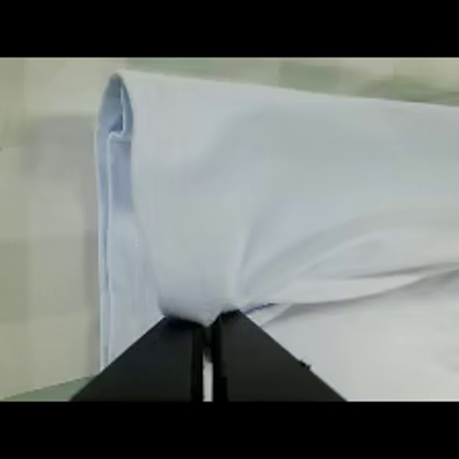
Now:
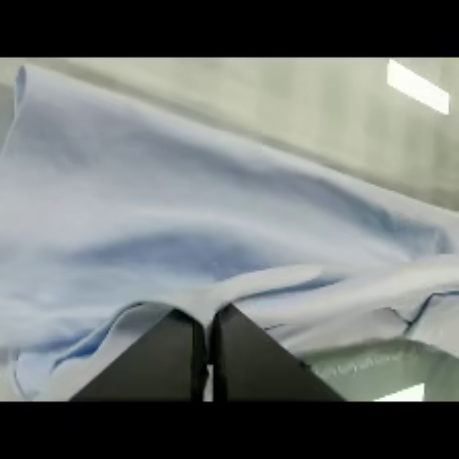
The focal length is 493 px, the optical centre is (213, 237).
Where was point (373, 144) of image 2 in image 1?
out of view
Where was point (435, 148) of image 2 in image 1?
out of view
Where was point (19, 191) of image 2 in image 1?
[92, 181]
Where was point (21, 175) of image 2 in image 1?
[93, 163]
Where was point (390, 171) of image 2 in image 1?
out of view
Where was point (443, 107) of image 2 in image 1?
out of view
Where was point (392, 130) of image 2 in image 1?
out of view
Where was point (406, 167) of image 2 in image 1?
out of view
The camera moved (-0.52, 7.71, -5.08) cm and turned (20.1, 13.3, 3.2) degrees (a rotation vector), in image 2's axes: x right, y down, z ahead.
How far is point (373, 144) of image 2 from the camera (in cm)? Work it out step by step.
In image 1: out of view, so can't triangulate
Depth ≈ 48.5 cm
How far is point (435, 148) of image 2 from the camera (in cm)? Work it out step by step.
In image 1: out of view, so can't triangulate
Depth ≈ 58.3 cm
